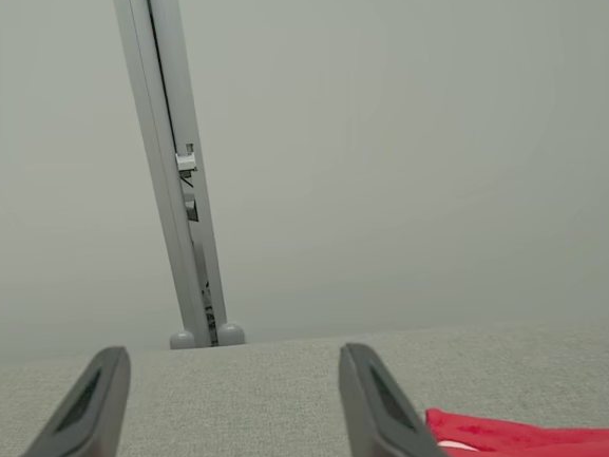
How far does the camera sit from the surface at (494, 158) in millimetres?
Answer: 703 millimetres.
What is the distance between the surface at (463, 320) and the surface at (472, 244), measured point to point in millimetres?
Answer: 114 millimetres.
What's the depth of the surface at (471, 378) in this frame in millimetres?
Answer: 381 millimetres.
